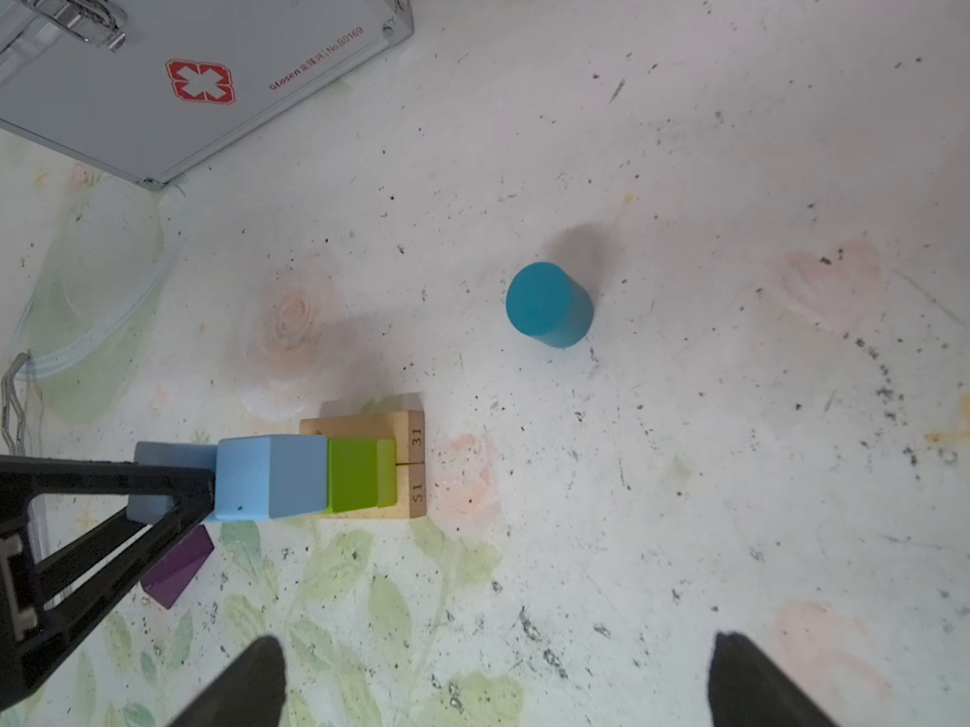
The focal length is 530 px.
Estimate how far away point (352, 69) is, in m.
0.328
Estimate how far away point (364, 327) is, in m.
0.300
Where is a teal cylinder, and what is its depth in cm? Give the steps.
Location: (546, 304)
Opposite edges: (534, 338), (566, 272)
Size in pixels = √((566 − 534)² + (338 − 272)²) = 73 px
Physical size ≈ 2.8 cm
Depth = focal length × physical size / size in pixels = 530 × 2.8 / 73 = 20.3 cm
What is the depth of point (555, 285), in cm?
21.6
